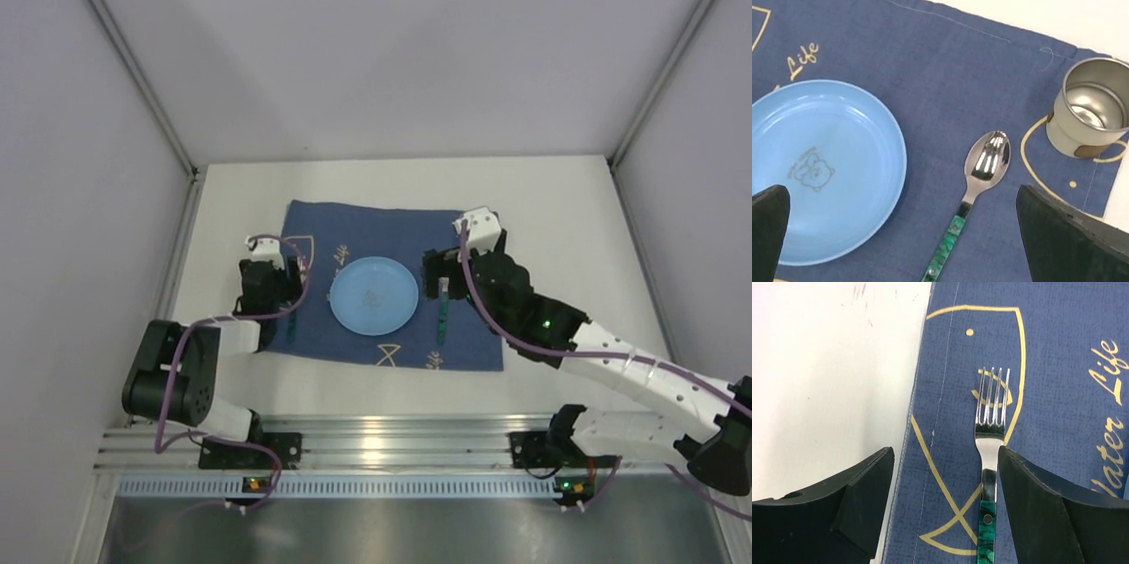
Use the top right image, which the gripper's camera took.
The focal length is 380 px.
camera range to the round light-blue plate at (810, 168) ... 41 cm.
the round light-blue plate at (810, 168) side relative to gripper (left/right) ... Left.
